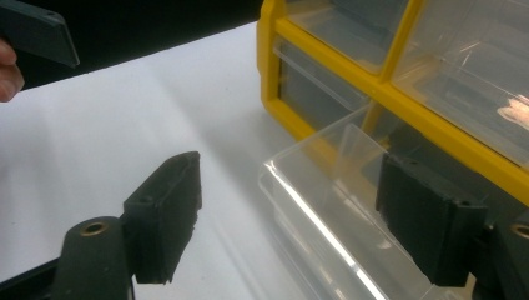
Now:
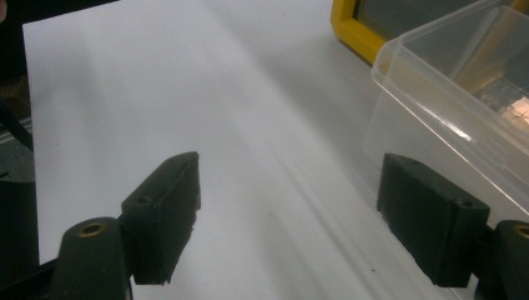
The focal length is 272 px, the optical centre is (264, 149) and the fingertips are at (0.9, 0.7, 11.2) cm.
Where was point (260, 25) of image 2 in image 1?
[204, 99]
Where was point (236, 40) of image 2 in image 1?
[182, 114]
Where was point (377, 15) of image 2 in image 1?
[297, 95]
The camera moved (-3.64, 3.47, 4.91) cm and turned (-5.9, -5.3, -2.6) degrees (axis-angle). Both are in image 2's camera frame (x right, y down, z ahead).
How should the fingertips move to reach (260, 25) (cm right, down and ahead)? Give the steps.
Same point in image 1: (204, 99)
Lens distortion: small
Without the rotation = (204, 99) rotated by (5.9, 5.3, 2.6) degrees = (232, 68)
Disparity in y = 68 - 25 = 43 px
Pixels from centre = 68 - 149 = -81 px
Depth = (focal length · move down - pixels from centre · move ahead) / disparity = (272 · 3.47 - (-81) · 4.91) / 43 = (943.84 - (-397.71)) / 43 = 1341.55 / 43 = 31.2 cm
Right of the camera = (x - centre x) · depth / focal length = (260 - 264) · 31.2 / 272 = -0.5 cm
Down from the camera = (y - centre y) · depth / focal length = (25 - 149) · 31.2 / 272 = -14.2 cm
Offset = (right, down, depth) - fingertips = (-0.5, -14.2, 31.2) - (0.9, 0.7, 11.2) = (-1.4, -14.9, 20.0) cm
Would closing now pinch that exact spot? no
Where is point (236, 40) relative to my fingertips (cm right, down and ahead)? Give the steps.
Same point in image 1: (182, 114)
Lens distortion: small
Without the rotation = (182, 114) rotated by (5.9, 5.3, 2.6) degrees = (210, 83)
Disparity in y = 83 - 40 = 43 px
Pixels from centre = 83 - 149 = -66 px
Depth = (focal length · move down - pixels from centre · move ahead) / disparity = (272 · 3.47 - (-66) · 4.91) / 43 = (943.84 - (-324.06)) / 43 = 1267.9 / 43 = 29.5 cm
Right of the camera = (x - centre x) · depth / focal length = (236 - 264) · 29.5 / 272 = -3.0 cm
Down from the camera = (y - centre y) · depth / focal length = (40 - 149) · 29.5 / 272 = -11.8 cm
Offset = (right, down, depth) - fingertips = (-3.0, -11.8, 29.5) - (0.9, 0.7, 11.2) = (-3.9, -12.5, 18.3) cm
Would closing now pinch that exact spot? no
